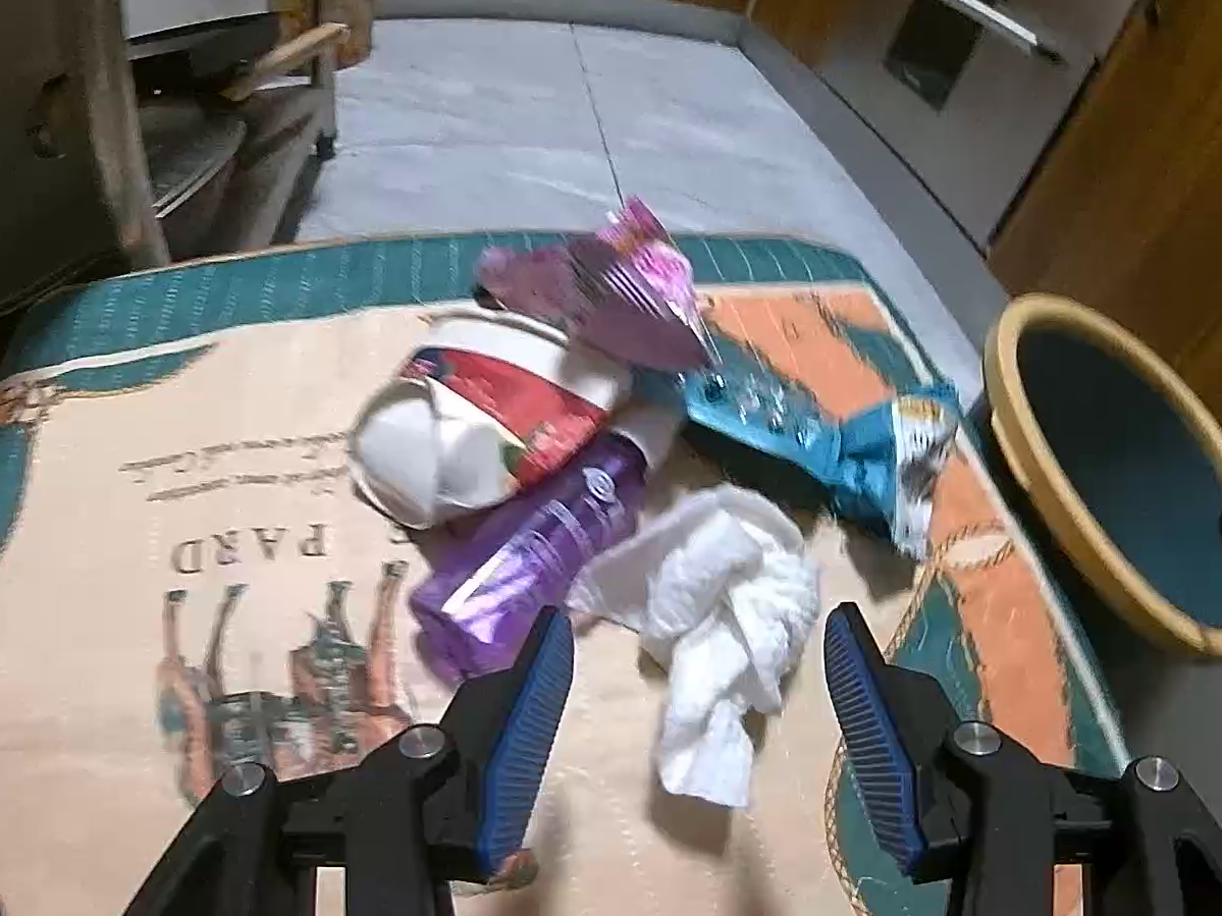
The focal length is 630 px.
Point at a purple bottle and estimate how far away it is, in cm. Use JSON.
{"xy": [477, 608], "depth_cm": 16.2}
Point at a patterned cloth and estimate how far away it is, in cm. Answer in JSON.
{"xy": [166, 590], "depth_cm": 15.4}
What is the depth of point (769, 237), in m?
0.350
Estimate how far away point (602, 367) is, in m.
0.207
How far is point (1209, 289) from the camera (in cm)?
43.4
